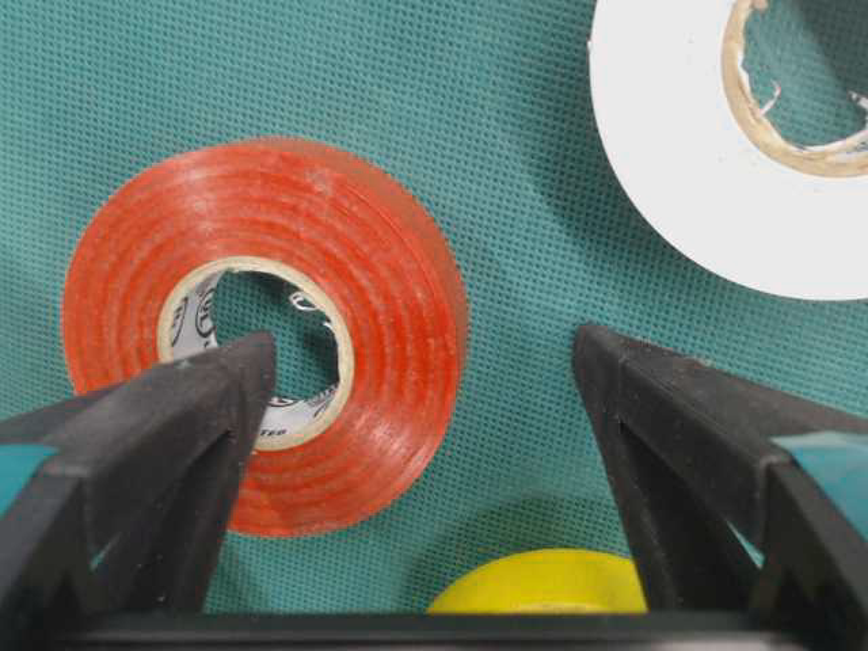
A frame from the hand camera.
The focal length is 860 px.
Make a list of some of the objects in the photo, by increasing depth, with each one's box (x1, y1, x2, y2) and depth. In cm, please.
white tape roll: [589, 0, 868, 300]; 13.3 cm
red tape roll: [62, 138, 468, 536]; 15.4 cm
yellow tape roll: [429, 549, 646, 614]; 16.6 cm

